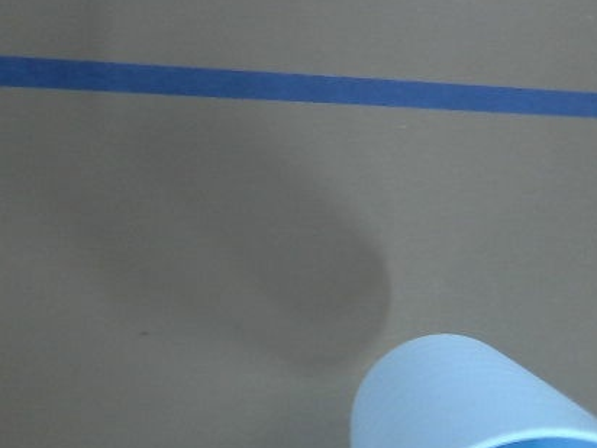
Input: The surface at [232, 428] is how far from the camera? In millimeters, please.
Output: 266 mm
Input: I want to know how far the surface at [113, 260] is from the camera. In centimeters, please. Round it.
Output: 25 cm
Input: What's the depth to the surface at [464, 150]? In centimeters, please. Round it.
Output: 27 cm
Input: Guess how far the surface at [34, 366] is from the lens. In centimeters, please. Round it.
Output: 25 cm
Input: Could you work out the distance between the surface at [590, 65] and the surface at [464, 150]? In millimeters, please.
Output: 64 mm
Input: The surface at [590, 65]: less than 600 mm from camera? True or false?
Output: true
